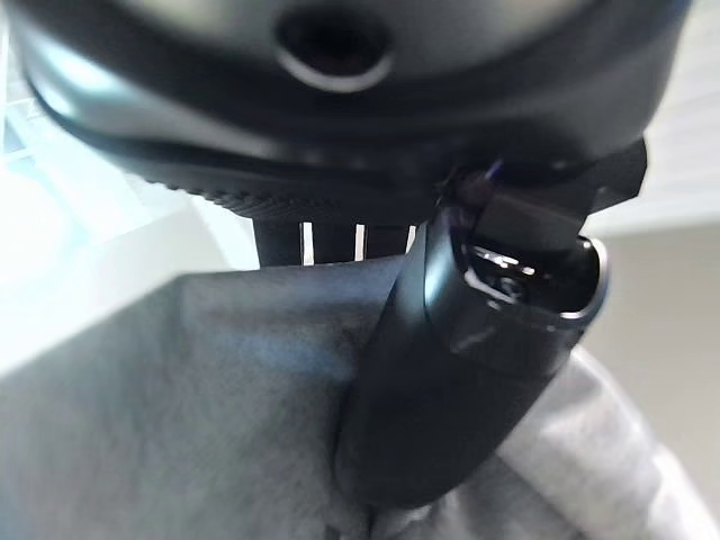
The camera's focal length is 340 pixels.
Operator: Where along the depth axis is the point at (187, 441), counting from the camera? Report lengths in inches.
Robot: approx. 3.3 inches
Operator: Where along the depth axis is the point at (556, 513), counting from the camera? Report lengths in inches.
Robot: approx. 3.9 inches
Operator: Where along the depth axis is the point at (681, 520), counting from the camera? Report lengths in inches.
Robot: approx. 4.0 inches
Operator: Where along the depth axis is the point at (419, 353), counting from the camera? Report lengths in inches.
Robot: approx. 2.6 inches
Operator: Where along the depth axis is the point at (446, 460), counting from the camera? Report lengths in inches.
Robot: approx. 2.9 inches
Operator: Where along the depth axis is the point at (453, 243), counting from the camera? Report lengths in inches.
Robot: approx. 2.4 inches
